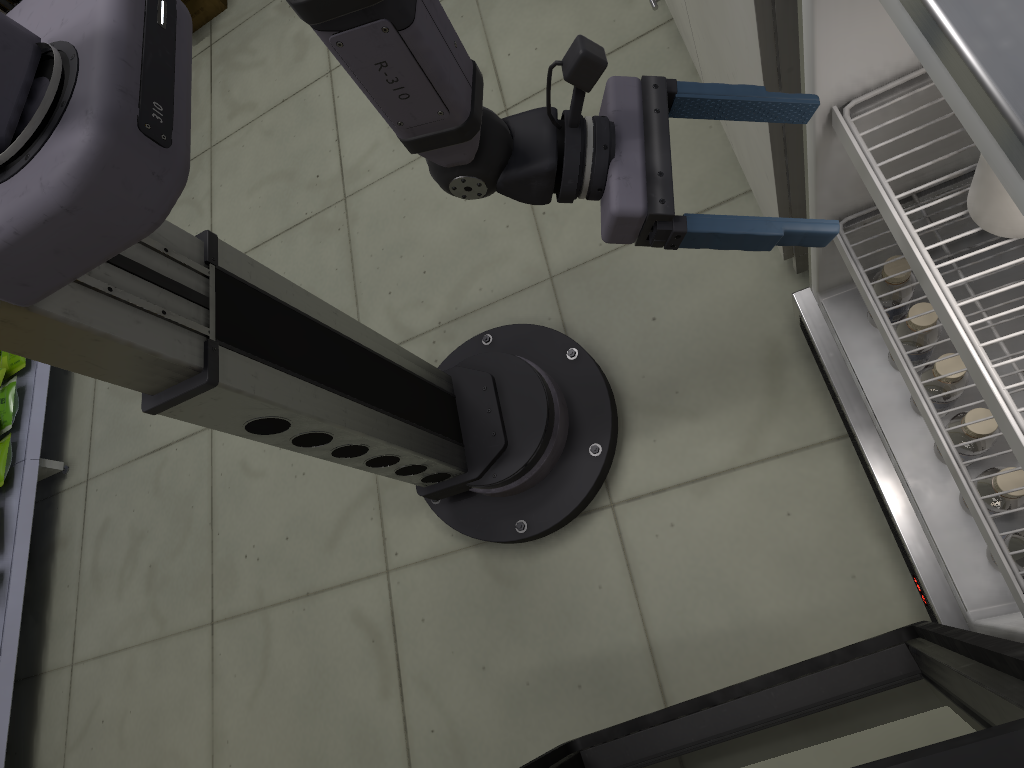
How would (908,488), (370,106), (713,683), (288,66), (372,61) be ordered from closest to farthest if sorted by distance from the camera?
1. (372,61)
2. (908,488)
3. (713,683)
4. (370,106)
5. (288,66)

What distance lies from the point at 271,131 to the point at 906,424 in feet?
6.735

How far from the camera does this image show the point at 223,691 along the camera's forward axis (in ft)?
4.952

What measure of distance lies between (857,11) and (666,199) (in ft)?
0.892

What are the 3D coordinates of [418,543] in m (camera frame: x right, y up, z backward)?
(-0.210, -0.358, -1.398)

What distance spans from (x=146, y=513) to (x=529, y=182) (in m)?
1.798

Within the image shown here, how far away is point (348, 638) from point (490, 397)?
25.77 inches

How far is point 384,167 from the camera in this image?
1.815 metres

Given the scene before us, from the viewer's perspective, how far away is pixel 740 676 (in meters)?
1.054

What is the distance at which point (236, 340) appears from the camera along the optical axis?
0.765 metres

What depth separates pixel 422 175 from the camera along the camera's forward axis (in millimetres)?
1738

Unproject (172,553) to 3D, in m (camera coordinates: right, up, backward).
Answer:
(-0.938, -0.468, -1.723)

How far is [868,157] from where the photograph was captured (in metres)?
0.607

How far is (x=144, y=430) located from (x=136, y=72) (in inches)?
68.30

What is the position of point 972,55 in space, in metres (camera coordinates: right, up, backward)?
(0.241, 0.172, -0.327)

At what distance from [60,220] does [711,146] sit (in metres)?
1.264

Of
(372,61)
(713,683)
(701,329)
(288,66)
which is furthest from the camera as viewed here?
(288,66)

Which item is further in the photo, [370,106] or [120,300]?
[370,106]

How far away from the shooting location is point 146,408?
0.732m

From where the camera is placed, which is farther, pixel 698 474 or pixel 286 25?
pixel 286 25

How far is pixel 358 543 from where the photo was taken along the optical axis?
146.7 cm

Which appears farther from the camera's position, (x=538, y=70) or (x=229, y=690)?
(x=538, y=70)

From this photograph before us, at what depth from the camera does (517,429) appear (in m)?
1.217
